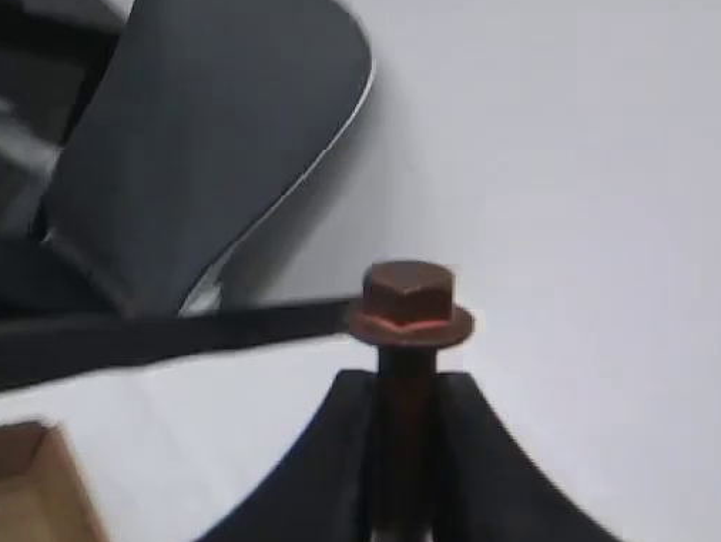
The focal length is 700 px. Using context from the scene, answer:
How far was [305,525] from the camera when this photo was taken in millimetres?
74

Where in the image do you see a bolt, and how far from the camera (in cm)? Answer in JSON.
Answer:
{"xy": [409, 301], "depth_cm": 10.3}

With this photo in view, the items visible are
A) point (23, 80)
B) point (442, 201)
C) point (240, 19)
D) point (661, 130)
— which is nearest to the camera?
point (661, 130)

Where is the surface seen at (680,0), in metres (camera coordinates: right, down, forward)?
(0.300, -0.253, 0.639)

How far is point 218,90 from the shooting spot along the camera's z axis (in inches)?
38.06

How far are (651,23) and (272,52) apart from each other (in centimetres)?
48.8

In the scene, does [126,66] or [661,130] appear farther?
[126,66]

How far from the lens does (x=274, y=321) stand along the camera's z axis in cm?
72.1

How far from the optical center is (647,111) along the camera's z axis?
668mm

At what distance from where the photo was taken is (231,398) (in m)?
0.596

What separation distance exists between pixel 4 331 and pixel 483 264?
1.599 feet

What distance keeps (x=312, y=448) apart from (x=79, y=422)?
47.0cm

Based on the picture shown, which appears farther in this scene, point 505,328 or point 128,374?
point 505,328

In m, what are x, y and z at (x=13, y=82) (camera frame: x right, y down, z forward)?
(-0.591, -0.324, 1.229)

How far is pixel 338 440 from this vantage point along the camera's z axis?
9.2cm

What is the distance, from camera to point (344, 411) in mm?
100

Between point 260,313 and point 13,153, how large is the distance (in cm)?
67.6

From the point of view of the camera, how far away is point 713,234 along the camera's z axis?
0.636m
